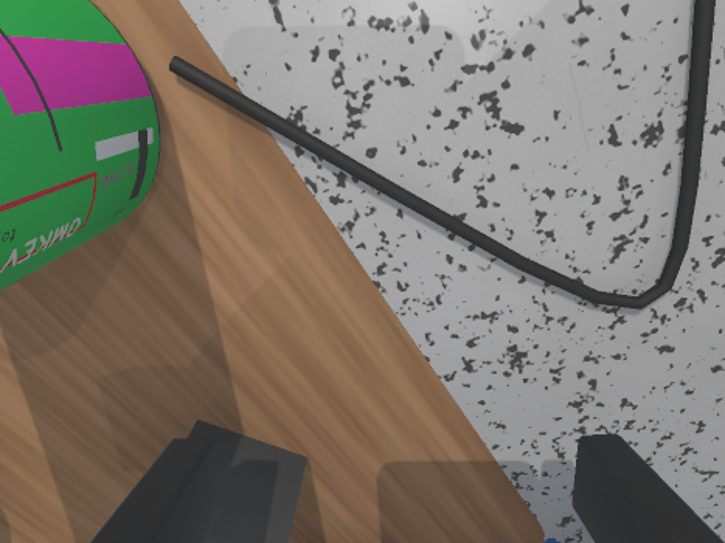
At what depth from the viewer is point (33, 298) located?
12.2 cm

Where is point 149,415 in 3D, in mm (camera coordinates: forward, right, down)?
(136, -62, 42)

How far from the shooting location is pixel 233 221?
0.361 ft

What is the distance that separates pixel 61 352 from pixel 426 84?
11.8 cm

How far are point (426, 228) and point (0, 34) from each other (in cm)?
7.9

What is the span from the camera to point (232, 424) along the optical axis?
136 millimetres

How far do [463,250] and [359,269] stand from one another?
25 mm

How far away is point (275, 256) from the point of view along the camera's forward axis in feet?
0.371

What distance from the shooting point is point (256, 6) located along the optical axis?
92mm

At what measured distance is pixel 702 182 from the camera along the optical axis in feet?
0.327

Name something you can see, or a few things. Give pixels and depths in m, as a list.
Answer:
- block [242, 529]: 0.111 m

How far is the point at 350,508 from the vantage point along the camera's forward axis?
14.7 cm

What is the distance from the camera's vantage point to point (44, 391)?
13.5 centimetres

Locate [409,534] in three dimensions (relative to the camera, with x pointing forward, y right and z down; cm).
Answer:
(15.1, 1.6, 8.8)
